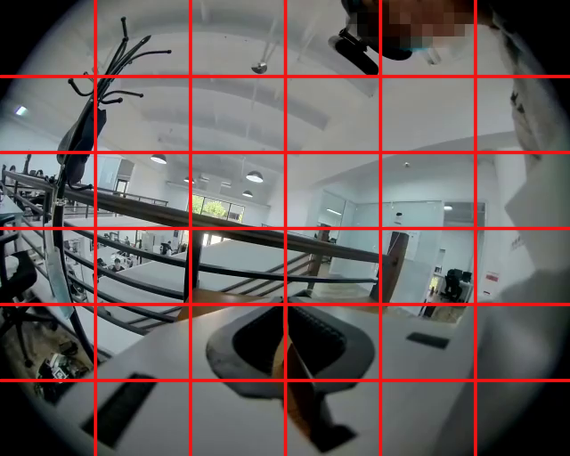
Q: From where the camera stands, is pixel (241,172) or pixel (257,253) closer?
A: pixel (257,253)
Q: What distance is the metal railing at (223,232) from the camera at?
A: 0.55 m
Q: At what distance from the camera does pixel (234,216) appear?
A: 5.59 m
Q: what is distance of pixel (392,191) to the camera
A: 2.76 m
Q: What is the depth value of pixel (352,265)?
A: 3.52 m
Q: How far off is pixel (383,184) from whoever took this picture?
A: 2.99 m
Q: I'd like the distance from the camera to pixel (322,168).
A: 2.62 m
